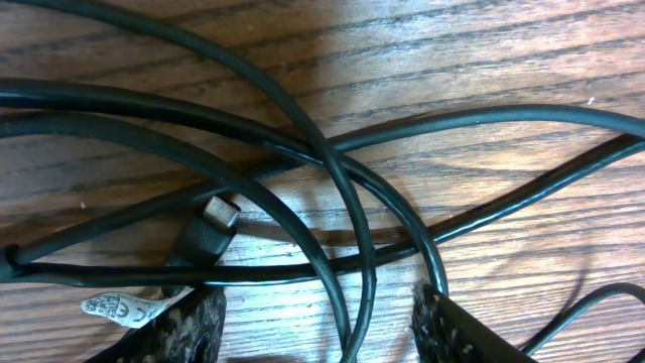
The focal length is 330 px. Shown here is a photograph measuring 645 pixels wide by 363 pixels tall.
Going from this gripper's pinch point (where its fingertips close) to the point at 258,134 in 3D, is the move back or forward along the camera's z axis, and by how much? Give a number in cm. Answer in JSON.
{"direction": "back", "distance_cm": 1.9}

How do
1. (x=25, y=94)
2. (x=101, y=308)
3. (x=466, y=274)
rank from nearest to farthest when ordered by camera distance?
(x=25, y=94) < (x=101, y=308) < (x=466, y=274)

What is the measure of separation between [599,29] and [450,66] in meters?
0.037

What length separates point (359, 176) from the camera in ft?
0.279

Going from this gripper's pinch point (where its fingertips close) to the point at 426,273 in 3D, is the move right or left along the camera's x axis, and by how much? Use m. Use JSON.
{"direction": "right", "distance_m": 0.035}

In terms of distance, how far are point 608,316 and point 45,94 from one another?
19.7 centimetres

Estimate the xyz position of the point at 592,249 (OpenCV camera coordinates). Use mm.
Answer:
(94, 23, 113)

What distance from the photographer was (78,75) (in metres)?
0.069

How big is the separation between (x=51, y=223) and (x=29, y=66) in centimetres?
3.9

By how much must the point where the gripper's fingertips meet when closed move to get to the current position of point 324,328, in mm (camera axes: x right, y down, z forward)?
(1, 17, 19)

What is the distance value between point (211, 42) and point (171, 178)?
0.035 meters

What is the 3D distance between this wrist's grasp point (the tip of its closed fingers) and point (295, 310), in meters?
0.018

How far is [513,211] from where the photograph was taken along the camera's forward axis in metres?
0.096

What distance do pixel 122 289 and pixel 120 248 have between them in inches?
0.52

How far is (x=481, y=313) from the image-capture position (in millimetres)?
121

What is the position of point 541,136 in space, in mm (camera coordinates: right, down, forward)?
(60, -13, 90)

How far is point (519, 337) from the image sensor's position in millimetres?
131

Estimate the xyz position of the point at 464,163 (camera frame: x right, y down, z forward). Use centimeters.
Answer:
(3.9, -0.5, 9.1)

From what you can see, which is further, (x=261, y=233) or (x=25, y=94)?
(x=261, y=233)

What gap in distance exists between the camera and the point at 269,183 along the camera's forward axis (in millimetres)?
86

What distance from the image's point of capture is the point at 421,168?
90 mm

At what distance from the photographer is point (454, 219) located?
0.099 meters

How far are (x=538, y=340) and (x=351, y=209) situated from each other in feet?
0.356

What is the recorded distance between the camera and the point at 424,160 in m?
0.089

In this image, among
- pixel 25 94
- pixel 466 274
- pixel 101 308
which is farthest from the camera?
pixel 466 274
